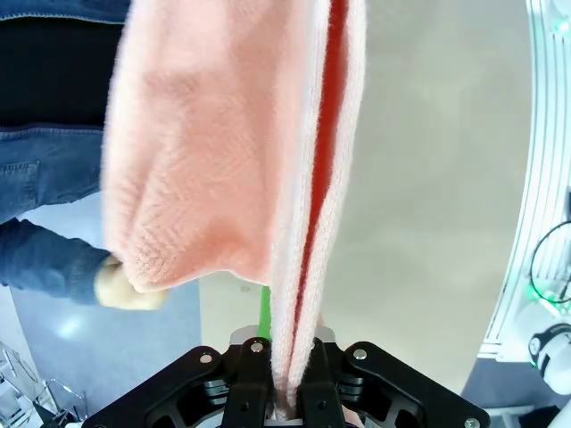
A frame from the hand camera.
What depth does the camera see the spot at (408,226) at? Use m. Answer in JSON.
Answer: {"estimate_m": 0.526}
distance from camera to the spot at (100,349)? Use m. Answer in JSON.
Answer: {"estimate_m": 2.085}
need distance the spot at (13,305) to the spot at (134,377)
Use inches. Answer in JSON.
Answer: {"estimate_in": 65.6}
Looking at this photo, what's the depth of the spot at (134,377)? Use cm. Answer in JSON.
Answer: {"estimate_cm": 205.7}
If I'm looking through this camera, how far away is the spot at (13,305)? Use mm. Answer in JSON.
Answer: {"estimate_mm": 2364}
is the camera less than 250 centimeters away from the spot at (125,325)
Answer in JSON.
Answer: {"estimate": true}
